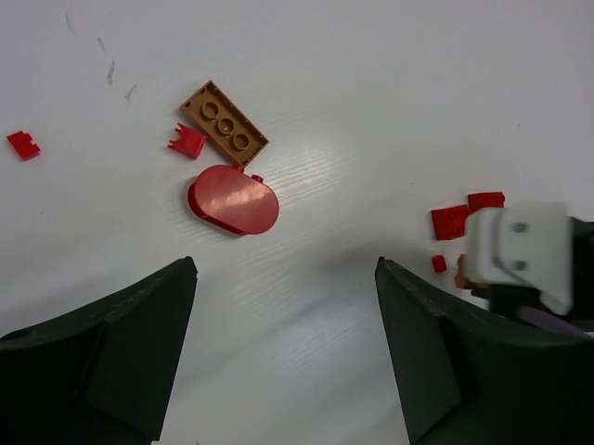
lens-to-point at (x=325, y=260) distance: 318 mm
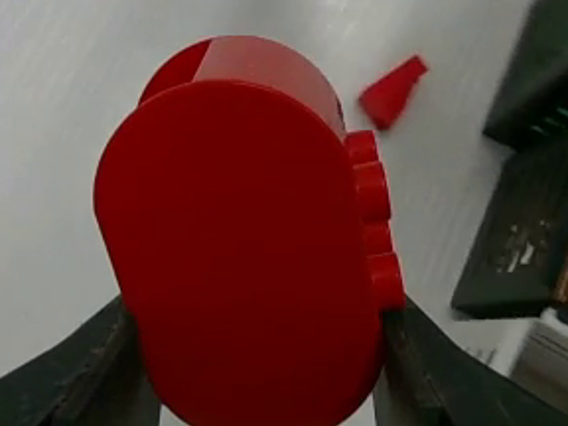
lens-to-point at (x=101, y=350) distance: 110 mm
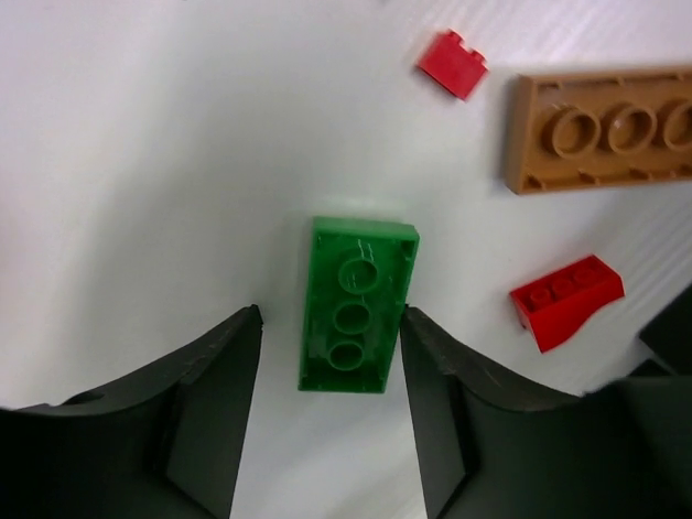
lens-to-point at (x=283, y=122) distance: 120 mm
